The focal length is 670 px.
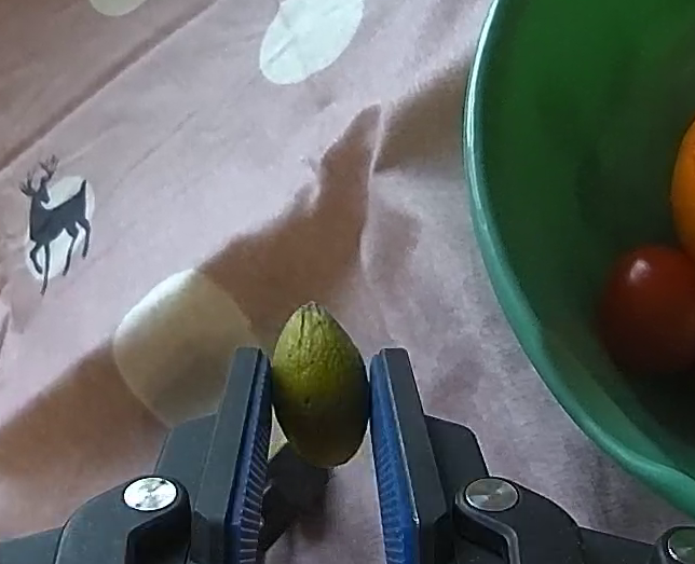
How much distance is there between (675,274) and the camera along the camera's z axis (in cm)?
14.0

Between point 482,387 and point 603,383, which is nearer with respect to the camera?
point 603,383

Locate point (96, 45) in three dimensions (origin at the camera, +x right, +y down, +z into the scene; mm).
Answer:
(-167, -154, 400)

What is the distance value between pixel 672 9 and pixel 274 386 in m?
0.160

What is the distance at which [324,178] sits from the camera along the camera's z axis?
224 mm

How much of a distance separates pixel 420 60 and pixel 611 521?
18.7cm

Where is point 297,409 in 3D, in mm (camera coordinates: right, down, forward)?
(-9, 23, 116)

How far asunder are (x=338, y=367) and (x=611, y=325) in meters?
0.068

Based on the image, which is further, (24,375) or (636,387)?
(24,375)

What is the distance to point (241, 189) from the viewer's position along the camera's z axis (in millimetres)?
283

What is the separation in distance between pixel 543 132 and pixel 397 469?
0.336 feet

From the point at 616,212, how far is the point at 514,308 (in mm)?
80

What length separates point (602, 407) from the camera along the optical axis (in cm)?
10.5

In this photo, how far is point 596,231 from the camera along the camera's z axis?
6.74 inches

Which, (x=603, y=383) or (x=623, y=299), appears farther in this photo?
(x=623, y=299)

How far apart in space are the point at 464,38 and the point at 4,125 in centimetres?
35.3

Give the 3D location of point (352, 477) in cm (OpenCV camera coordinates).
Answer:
(0.2, 6.3, 20.8)

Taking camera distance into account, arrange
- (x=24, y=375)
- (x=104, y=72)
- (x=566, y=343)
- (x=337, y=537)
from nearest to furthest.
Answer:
(x=566, y=343), (x=337, y=537), (x=24, y=375), (x=104, y=72)

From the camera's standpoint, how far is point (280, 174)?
0.865ft

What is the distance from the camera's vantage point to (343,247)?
0.740ft

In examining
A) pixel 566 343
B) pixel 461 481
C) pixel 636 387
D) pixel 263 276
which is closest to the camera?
pixel 461 481

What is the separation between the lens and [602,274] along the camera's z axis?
0.164 meters

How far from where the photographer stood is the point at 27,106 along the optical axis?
1.367 feet
